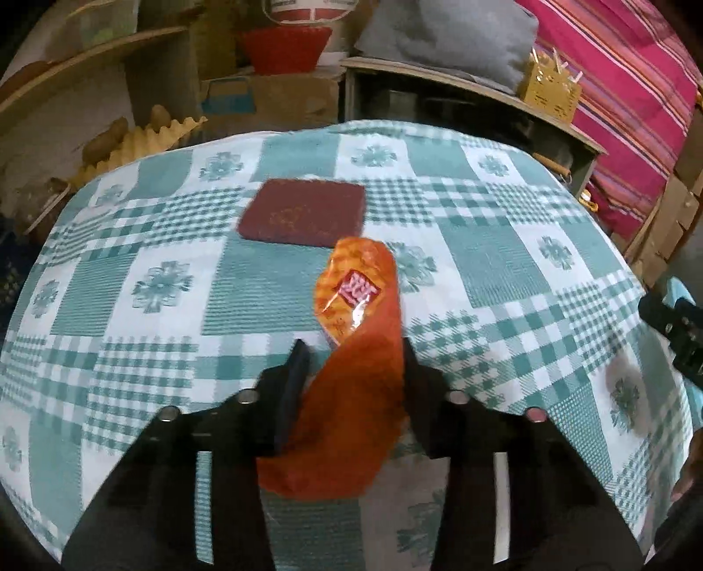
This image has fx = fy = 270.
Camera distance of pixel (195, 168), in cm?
Roughly 23.7 cm from the viewpoint.
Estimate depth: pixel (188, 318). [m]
That's 0.136 m.
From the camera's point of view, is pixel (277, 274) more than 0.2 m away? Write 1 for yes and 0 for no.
0
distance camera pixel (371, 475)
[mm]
I'd say 87 mm.
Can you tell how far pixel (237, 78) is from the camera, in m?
I'd say 0.453 m.
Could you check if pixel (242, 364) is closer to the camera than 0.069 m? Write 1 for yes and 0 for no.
0
